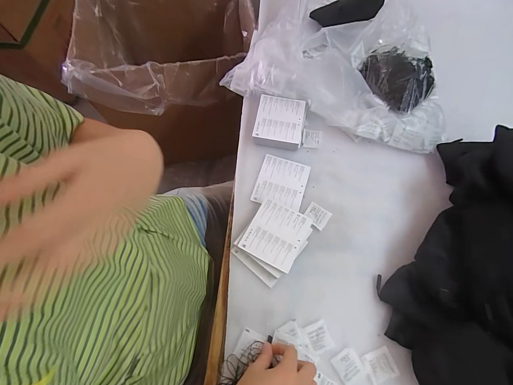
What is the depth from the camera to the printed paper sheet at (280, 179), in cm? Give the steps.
Edge pixels: (257, 177), (305, 191)
Physical span parallel to the image plane ≈ 9.3 cm
Span in the image = √((305 - 257)² + (191 - 177)²) = 50 px
Focal length ≈ 250 px
Depth = focal length × physical span / span in the image = 250 × 9.3 / 50 = 46.5 cm
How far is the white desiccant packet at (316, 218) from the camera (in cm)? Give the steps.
Edge pixels: (305, 209), (327, 223)
Physical span parallel to the image plane ≈ 4.5 cm
Span in the image = √((327 - 305)² + (223 - 209)²) = 26 px
Depth = focal length × physical span / span in the image = 250 × 4.5 / 26 = 43.3 cm
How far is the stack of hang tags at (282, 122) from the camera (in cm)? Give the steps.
Edge pixels: (283, 97), (275, 147)
Physical span parallel to the image plane ≈ 10.1 cm
Span in the image = √((283 - 275)² + (147 - 97)²) = 51 px
Depth = focal length × physical span / span in the image = 250 × 10.1 / 51 = 49.5 cm
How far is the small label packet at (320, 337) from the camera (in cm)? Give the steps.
Edge pixels: (312, 323), (325, 351)
Physical span parallel to the image plane ≈ 4.8 cm
Span in the image = √((325 - 312)² + (351 - 323)²) = 31 px
Depth = focal length × physical span / span in the image = 250 × 4.8 / 31 = 38.7 cm
